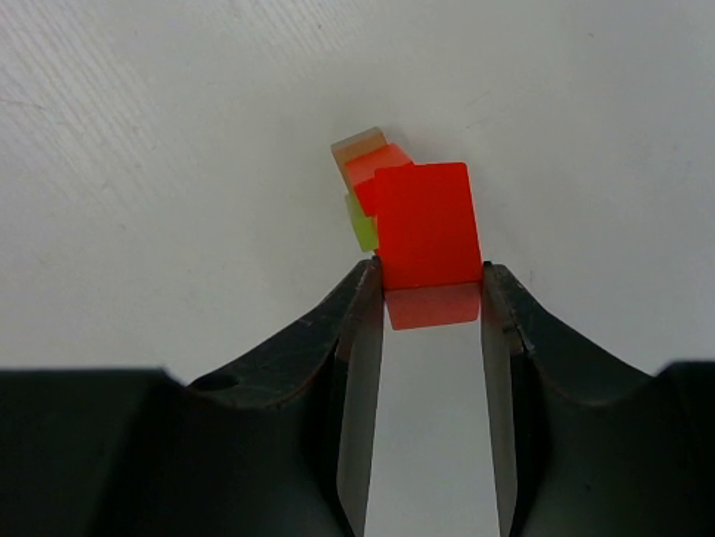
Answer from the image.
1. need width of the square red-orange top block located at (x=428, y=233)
approx. 2.5 cm
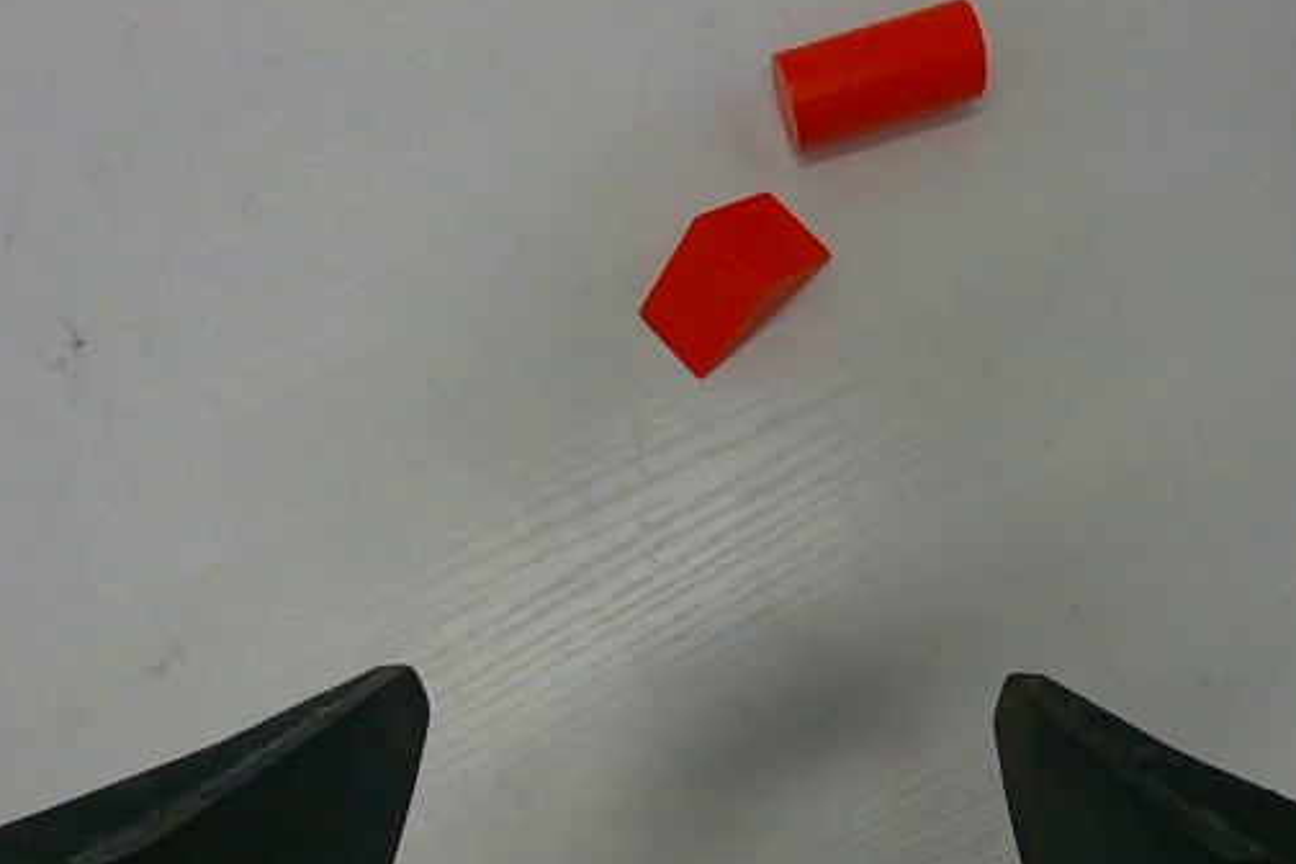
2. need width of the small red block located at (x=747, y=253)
approx. 2.7 cm
